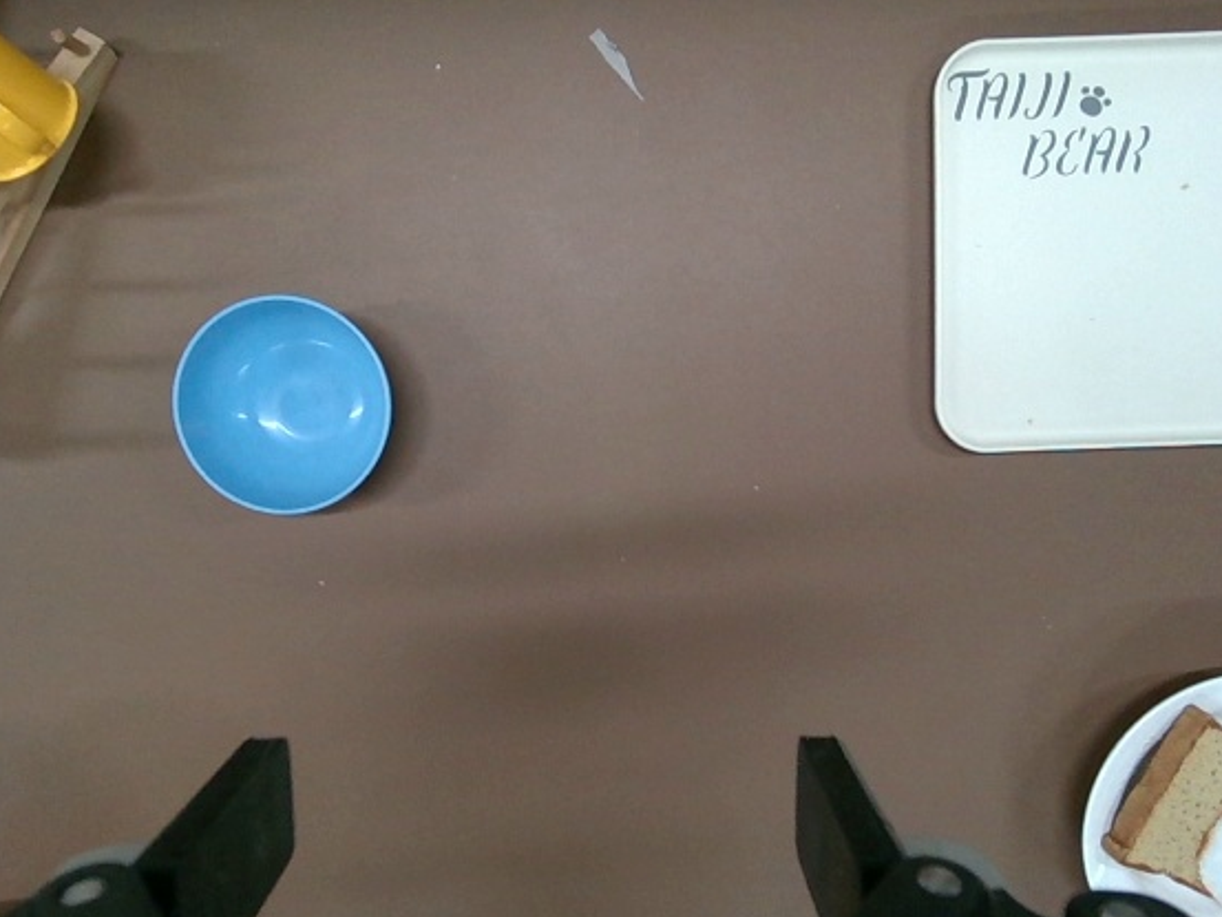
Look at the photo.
width of the blue bowl located at (281, 401) in scene (inches) = 5.1
depth at the smaller bread slice located at (1201, 770) (inches) = 21.6
camera depth of the blue bowl located at (281, 401) (inches) = 22.0
